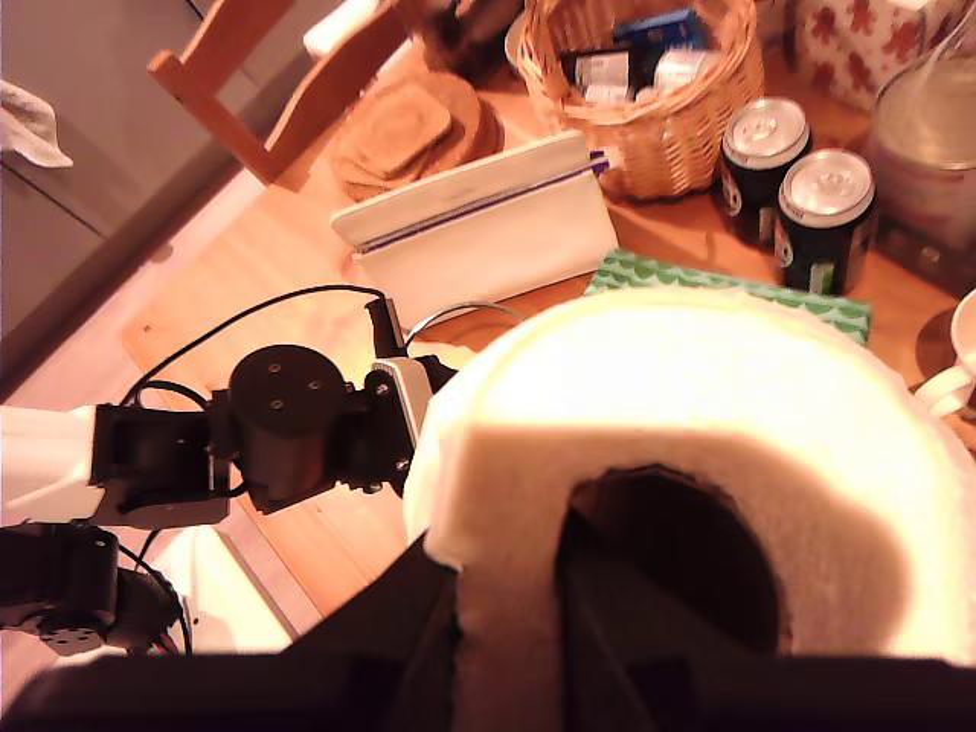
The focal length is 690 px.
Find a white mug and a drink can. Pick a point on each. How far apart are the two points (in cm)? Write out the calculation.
White mug: at (947, 392), depth ≈ 43.5 cm
Drink can: at (828, 217), depth ≈ 46.8 cm
Difference across the image ≈ 13.1 cm
Depth difference = 46.8 - 43.5 = 3.3 cm
Straight-line distance = sqrt(difference across the image^2 + depth difference^2) = sqrt(13.1^2 + 3.3^2) = 13.5 cm
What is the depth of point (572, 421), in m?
0.11
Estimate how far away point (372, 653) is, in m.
0.08
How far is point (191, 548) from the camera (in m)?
0.64
